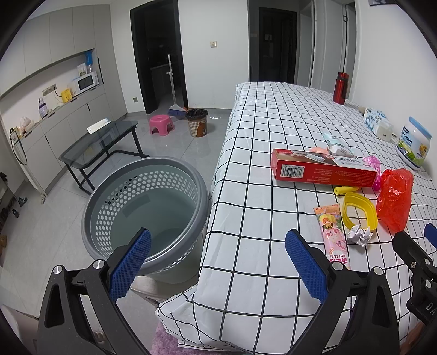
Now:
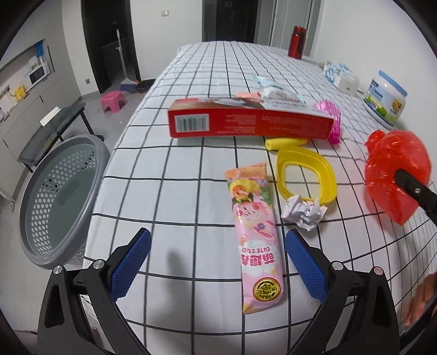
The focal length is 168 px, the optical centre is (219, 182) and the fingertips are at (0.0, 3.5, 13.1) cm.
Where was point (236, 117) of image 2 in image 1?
[321, 170]
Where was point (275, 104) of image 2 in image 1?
[342, 161]
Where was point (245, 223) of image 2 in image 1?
[332, 240]
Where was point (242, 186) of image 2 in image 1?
[327, 218]
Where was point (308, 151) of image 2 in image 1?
[360, 196]
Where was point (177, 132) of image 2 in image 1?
[281, 176]
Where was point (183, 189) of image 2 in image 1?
[288, 218]
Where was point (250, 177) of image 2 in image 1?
[330, 213]
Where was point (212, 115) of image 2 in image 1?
[306, 167]
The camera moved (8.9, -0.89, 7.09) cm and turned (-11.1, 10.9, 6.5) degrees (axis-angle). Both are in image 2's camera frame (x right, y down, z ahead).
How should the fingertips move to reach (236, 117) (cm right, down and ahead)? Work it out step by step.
In image 1: (321, 170)
Lens distortion: too large to triangulate
Depth ≈ 17.1 cm
Right of the camera ≈ 1.9 cm
Down from the camera ≈ -7.1 cm
From the fingertips = (right, down, depth) − fingertips = (1.9, -7.1, 17.1) − (0.0, 3.5, 13.1) = (1.9, -10.6, 4.0) cm
Between the fingers? no
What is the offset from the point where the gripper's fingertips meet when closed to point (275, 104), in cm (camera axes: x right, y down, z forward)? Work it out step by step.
In image 1: (342, 161)
Lens distortion: too large to triangulate
Depth ≈ 18.0 cm
Right of the camera ≈ 6.9 cm
Down from the camera ≈ -9.5 cm
From the fingertips = (right, down, depth) − fingertips = (6.9, -9.5, 18.0) − (0.0, 3.5, 13.1) = (6.9, -13.0, 4.9) cm
Between the fingers? no
